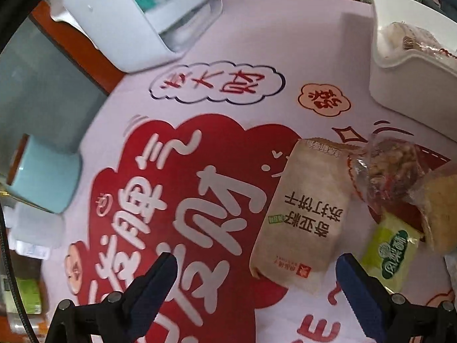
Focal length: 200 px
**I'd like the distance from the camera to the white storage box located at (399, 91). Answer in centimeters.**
Approximately 13.4 centimeters.

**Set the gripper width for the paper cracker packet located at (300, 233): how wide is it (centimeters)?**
Looks like 5.7 centimeters.

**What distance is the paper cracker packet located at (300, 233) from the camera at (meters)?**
Looks like 0.141 meters.

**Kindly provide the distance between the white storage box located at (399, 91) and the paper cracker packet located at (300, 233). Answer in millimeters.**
Somewhere around 163 millimeters.

